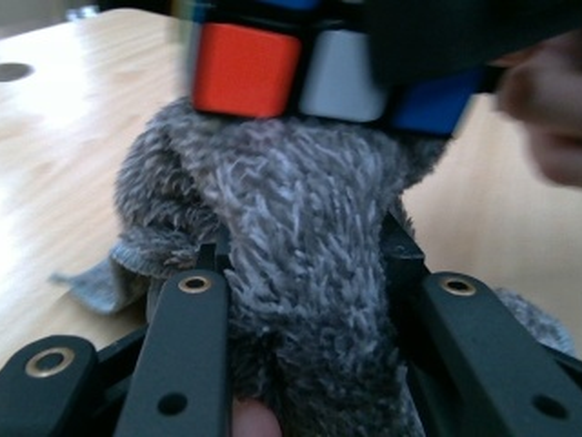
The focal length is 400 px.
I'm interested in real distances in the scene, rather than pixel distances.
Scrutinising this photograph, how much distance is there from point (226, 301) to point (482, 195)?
0.860 feet

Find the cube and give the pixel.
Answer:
(286, 70)

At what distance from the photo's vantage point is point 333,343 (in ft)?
0.25

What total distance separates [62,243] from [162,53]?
0.30 meters

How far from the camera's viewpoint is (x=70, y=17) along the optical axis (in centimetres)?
158.2

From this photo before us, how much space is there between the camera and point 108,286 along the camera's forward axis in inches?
7.21

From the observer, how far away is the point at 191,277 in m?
0.08

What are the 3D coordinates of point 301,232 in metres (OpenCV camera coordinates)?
(0.002, 0.003, 0.074)

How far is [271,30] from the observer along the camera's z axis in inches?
2.96

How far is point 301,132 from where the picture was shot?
0.08 meters

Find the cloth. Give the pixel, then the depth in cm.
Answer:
(304,210), 7.5 cm

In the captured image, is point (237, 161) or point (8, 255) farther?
point (8, 255)

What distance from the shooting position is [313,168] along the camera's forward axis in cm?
7.6

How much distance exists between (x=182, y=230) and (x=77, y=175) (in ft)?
0.58

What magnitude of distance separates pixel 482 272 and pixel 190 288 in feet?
0.66

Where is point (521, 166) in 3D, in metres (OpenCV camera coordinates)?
(0.180, -0.041, 0.322)

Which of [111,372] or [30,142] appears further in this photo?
[30,142]

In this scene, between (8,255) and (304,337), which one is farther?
(8,255)

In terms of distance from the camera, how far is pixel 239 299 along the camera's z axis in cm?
7.5
